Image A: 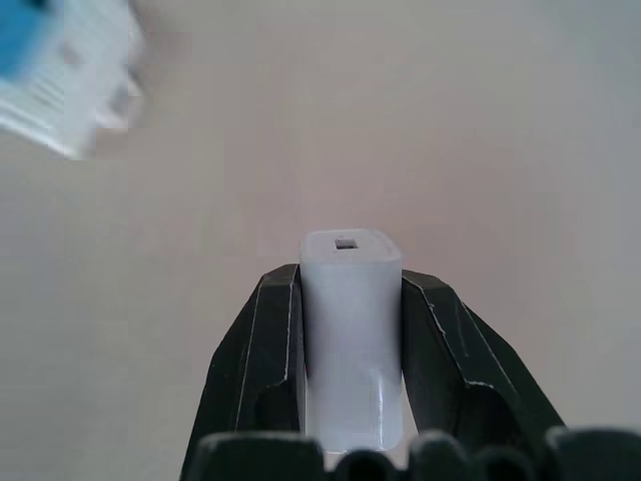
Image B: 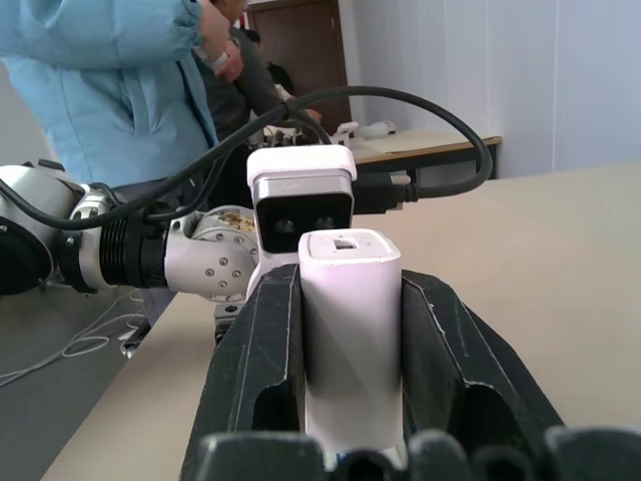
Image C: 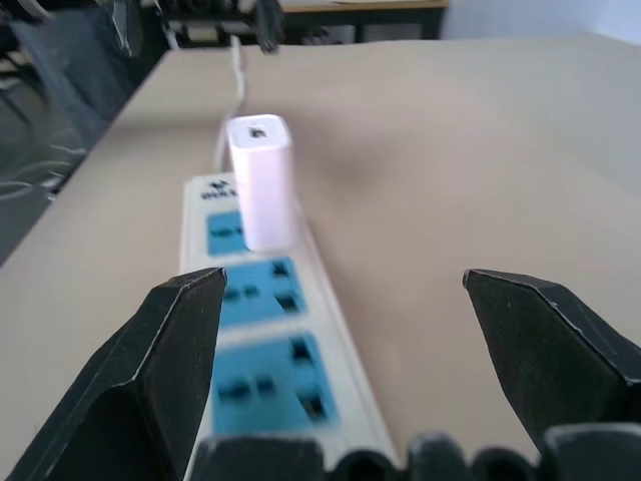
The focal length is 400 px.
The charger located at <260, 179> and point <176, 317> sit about 10.3 cm from each other.
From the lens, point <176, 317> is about 7.0 cm away.
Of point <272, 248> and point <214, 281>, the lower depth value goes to point <214, 281>.
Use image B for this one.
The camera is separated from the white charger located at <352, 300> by 8.0 cm.
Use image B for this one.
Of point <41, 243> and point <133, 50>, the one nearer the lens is point <41, 243>.
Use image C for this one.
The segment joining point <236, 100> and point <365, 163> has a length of 22.0 cm.
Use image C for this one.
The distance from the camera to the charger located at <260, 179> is 16.6 cm.
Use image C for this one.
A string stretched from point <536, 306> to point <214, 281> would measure 6.9 cm.
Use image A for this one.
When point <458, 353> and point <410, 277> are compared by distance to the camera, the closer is point <458, 353>.
